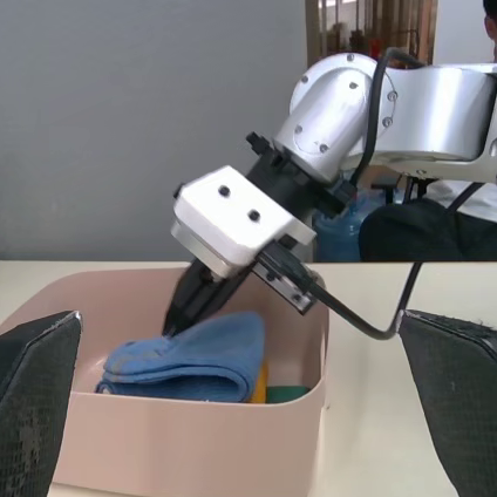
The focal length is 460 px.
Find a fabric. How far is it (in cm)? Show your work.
Location: (211, 362)
Edges: (109, 356), (263, 356)
Span in pixels = 263 - 109 = 154 px
Physical span ≈ 11.0 cm
Distance from the camera = focal length · physical span / span in pixels = 460 · 11.0 / 154 = 32.9 cm
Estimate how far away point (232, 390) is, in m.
0.30
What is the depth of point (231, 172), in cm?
24.4
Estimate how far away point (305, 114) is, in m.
0.27
